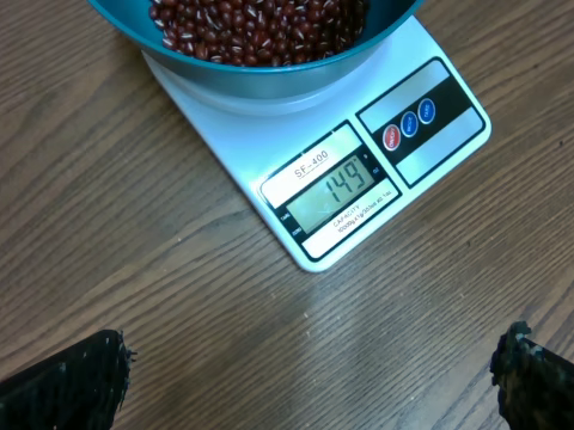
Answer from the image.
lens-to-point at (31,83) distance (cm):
25
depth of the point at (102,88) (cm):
25
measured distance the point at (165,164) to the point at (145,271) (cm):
7
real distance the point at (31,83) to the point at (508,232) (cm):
31
